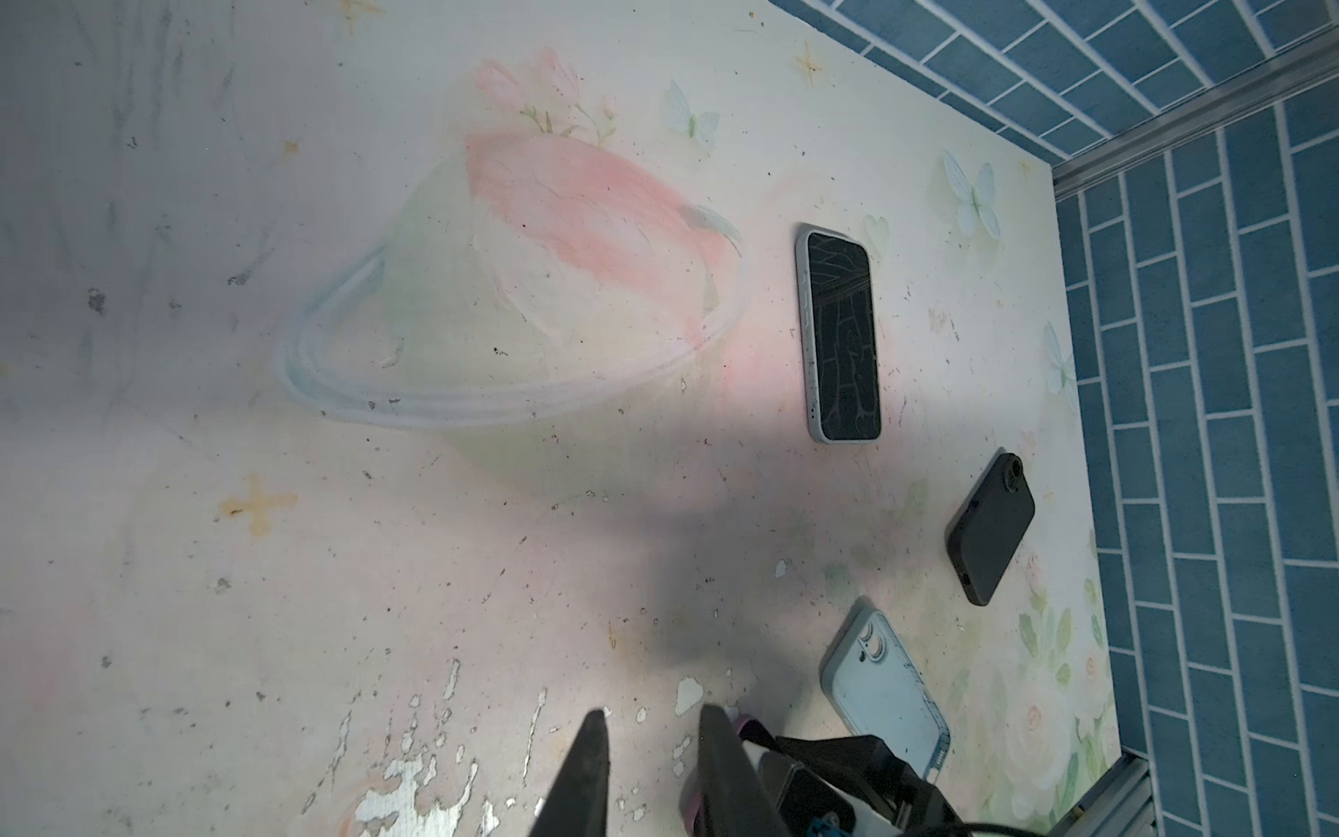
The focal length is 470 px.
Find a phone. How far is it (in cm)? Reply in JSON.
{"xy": [844, 413], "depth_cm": 35.7}
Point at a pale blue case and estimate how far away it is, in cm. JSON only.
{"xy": [881, 699], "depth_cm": 36.3}
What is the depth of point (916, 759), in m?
0.378
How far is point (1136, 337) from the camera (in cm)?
60.7
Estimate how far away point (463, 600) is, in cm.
22.2
